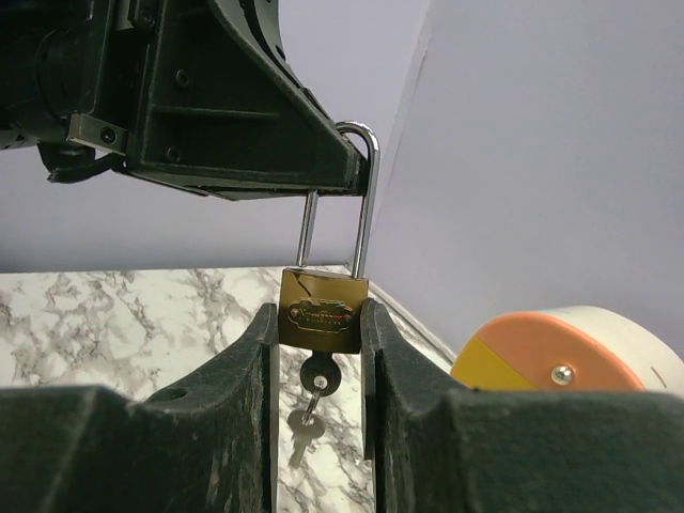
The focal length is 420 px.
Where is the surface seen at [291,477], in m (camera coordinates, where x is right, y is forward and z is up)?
(-0.059, 0.465, -0.243)

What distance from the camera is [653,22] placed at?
1.865ft

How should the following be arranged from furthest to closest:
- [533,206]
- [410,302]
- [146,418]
[410,302]
[533,206]
[146,418]

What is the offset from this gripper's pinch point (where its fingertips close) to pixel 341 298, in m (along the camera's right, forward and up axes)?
(0.006, -0.007, 0.005)

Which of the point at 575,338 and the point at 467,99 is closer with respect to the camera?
the point at 575,338

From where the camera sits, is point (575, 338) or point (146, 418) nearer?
point (146, 418)

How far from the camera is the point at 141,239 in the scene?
73.9cm

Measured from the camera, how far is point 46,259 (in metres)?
0.67

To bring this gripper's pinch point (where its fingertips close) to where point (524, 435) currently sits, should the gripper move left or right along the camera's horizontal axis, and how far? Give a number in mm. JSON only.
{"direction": "right", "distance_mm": 21}

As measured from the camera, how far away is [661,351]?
48.2cm

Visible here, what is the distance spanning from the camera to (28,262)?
65.5cm

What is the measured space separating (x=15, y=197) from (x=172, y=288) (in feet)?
0.84

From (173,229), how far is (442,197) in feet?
1.71

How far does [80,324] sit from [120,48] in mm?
520

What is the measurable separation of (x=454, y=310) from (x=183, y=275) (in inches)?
20.24

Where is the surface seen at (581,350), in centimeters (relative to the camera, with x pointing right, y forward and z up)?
(24.2, 42.4, -9.3)

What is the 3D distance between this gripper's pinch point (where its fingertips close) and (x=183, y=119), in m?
0.09

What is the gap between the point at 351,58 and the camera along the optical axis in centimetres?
78.8

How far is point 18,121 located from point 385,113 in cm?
76.7

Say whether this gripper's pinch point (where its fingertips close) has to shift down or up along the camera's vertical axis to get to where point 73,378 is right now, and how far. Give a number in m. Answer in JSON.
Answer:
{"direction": "down", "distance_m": 0.123}

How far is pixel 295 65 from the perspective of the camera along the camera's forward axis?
0.73 meters

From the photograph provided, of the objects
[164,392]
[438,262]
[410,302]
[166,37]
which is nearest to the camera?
[164,392]

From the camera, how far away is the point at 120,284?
2.197ft

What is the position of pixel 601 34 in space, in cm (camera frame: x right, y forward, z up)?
(38.2, 61.7, 33.2)

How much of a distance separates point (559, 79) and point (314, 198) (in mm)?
676

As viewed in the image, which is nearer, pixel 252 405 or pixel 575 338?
pixel 252 405

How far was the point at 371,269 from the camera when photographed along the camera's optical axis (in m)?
1.01
